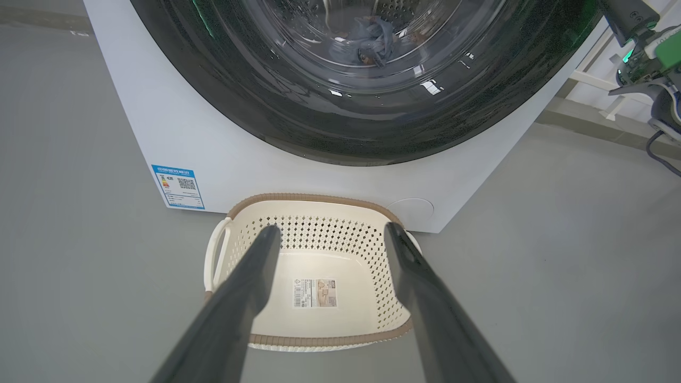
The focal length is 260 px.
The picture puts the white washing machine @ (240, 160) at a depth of 39.3 cm.
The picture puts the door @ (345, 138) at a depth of 32.6 cm.
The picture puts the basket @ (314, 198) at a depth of 42.9 cm.
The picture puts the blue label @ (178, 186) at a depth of 43.8 cm.
